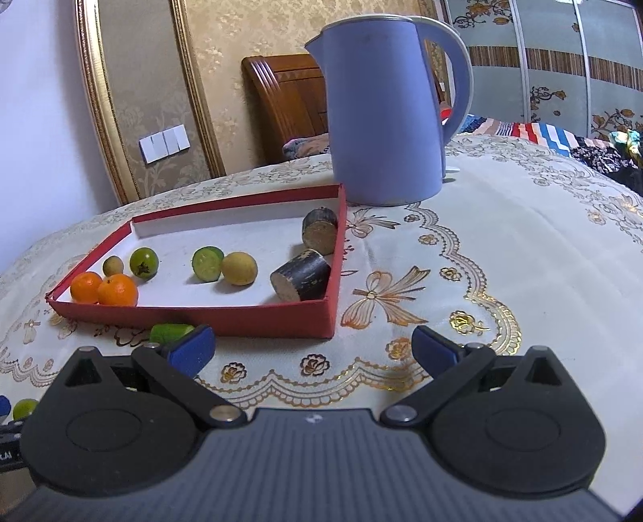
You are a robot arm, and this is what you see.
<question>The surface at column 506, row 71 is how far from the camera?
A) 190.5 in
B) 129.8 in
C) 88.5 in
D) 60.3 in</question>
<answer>C</answer>
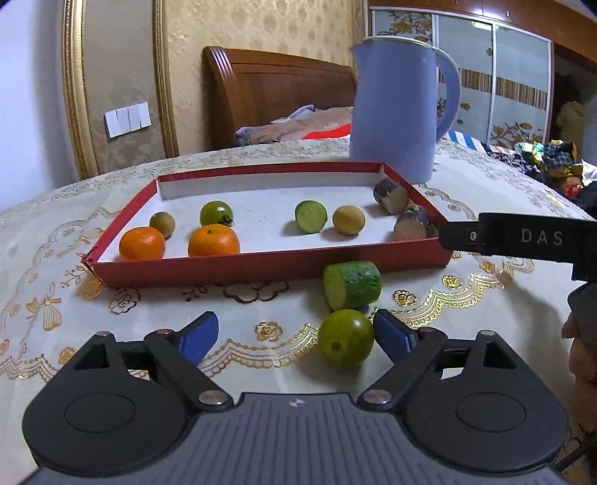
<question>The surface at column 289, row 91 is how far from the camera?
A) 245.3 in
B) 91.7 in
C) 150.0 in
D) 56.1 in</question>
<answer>D</answer>
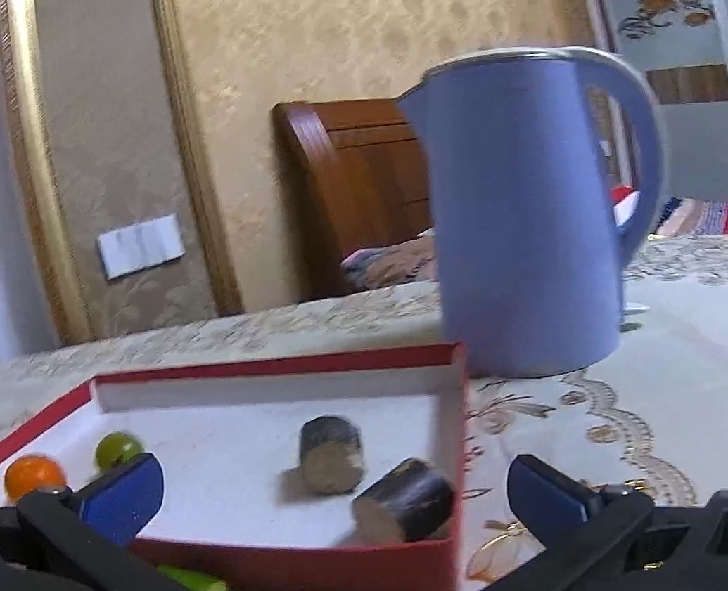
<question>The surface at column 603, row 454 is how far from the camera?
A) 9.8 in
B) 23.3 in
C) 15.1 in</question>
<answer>A</answer>
